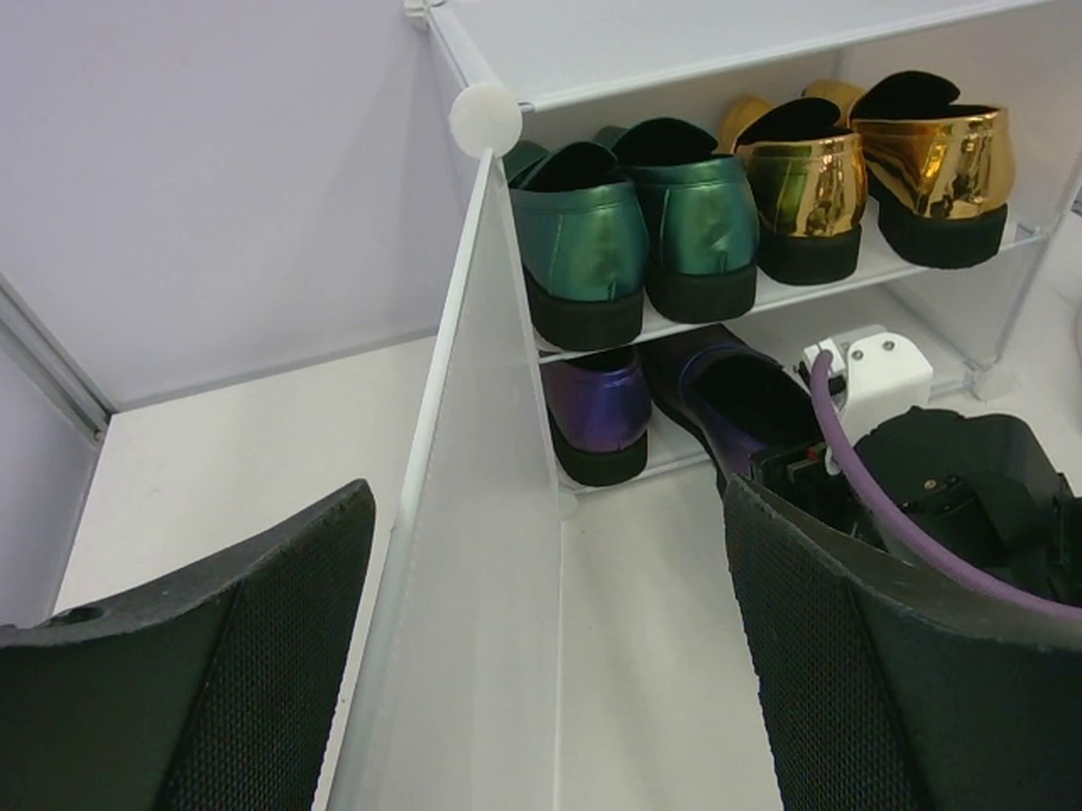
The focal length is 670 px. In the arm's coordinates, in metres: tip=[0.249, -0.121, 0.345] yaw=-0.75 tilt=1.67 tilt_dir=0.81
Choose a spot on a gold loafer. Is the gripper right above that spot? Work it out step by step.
Gold loafer: at (940, 156)
Where the gripper would land: below the image
Error right in the image ~ 0.256 m
Error up in the image ~ 0.337 m
Image right, in the arm's axes = (cos(yaw), sin(yaw)) = (cos(-0.75), sin(-0.75)) = (0.732, -0.682)
Image up, in the arm's axes = (-sin(yaw), cos(yaw)) = (0.682, 0.732)
Move = error right * image right + error up * image up = 0.256 * (0.732, -0.682) + 0.337 * (0.682, 0.732) = (0.417, 0.072) m
New position = tip + move = (0.249, -0.121) + (0.417, 0.072) = (0.666, -0.049) m
Distance to move = sqrt(0.417**2 + 0.072**2) = 0.423 m
Lined up (within 0.02 m)? 0.423 >= 0.02, so no
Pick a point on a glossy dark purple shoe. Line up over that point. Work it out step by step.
Glossy dark purple shoe: at (727, 392)
Where the gripper would land: below the image
Error right in the image ~ 0.108 m
Error up in the image ~ 0.251 m
Image right, in the arm's axes = (cos(yaw), sin(yaw)) = (cos(-0.75), sin(-0.75)) = (0.732, -0.682)
Image up, in the arm's axes = (-sin(yaw), cos(yaw)) = (0.682, 0.732)
Move = error right * image right + error up * image up = 0.108 * (0.732, -0.682) + 0.251 * (0.682, 0.732) = (0.250, 0.110) m
New position = tip + move = (0.249, -0.121) + (0.250, 0.110) = (0.499, -0.011) m
Distance to move = sqrt(0.250**2 + 0.110**2) = 0.273 m
Lined up before the move (within 0.02 m)? 0.273 >= 0.02, so no
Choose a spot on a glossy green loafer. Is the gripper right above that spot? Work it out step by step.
Glossy green loafer: at (584, 244)
Where the gripper would land: below the image
Error right in the image ~ 0.014 m
Error up in the image ~ 0.267 m
Image right, in the arm's axes = (cos(yaw), sin(yaw)) = (cos(-0.75), sin(-0.75)) = (0.732, -0.682)
Image up, in the arm's axes = (-sin(yaw), cos(yaw)) = (0.682, 0.732)
Move = error right * image right + error up * image up = 0.014 * (0.732, -0.682) + 0.267 * (0.682, 0.732) = (0.192, 0.186) m
New position = tip + move = (0.249, -0.121) + (0.192, 0.186) = (0.441, 0.065) m
Distance to move = sqrt(0.192**2 + 0.186**2) = 0.267 m
Lined up (within 0.02 m)? 0.267 >= 0.02, so no
